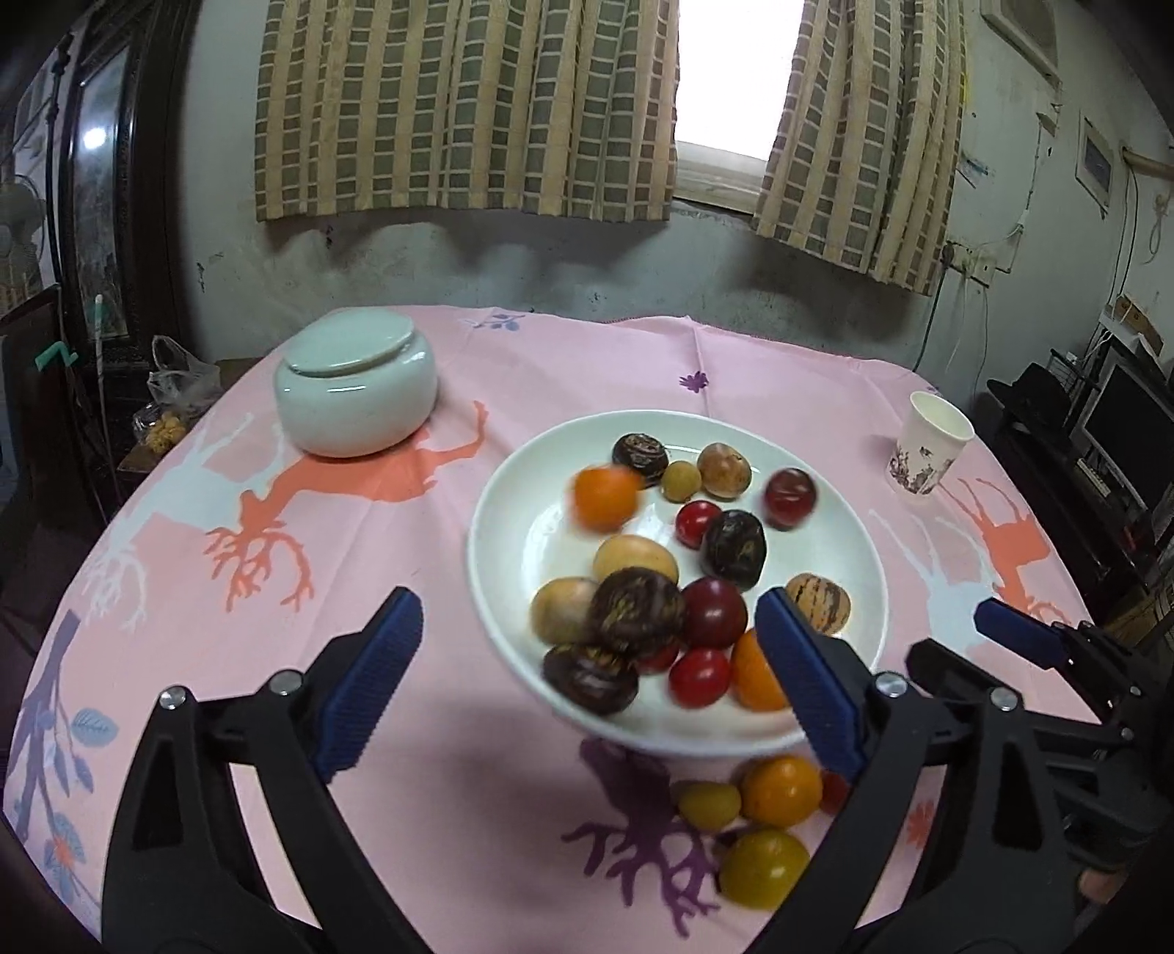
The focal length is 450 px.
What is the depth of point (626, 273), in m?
0.905
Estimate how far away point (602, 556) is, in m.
0.232
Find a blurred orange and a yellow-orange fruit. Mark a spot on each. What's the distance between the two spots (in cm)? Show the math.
Blurred orange: at (604, 497), depth ≈ 26.3 cm
Yellow-orange fruit: at (779, 792), depth ≈ 14.1 cm
Offset in the image plane ≈ 13.9 cm
Depth offset = 26.3 - 14.1 = 12.2 cm
Total distance = √(offset in the image plane² + depth offset²) = √(13.9² + 12.2²) = 18.5 cm
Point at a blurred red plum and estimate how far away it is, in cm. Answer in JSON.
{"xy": [789, 497], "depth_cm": 28.4}
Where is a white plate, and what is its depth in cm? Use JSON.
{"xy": [513, 557], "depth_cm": 25.5}
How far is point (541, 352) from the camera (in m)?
0.449
